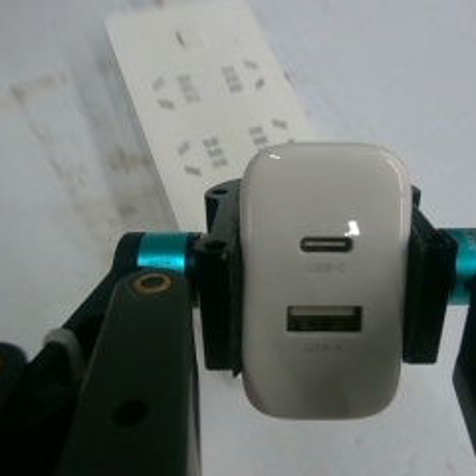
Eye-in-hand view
**Question:** In image coordinates where y increases downward, which object has the smaller y value: the white power strip or the white charger?
**Answer:** the white power strip

**Question:** Would the white power strip have to move leftward in the image to sit directly above or below the white charger?
**Answer:** no

**Question:** Which side of the white charger is the white power strip on, right or left?
**Answer:** left

**Question:** If you set aside whichever of the white charger and the white power strip is farther from the camera, is the white power strip what remains?
**Answer:** no

**Question:** If the white charger were put where the white power strip is and the white power strip where the white charger is, would the white power strip be moving toward the camera?
**Answer:** yes

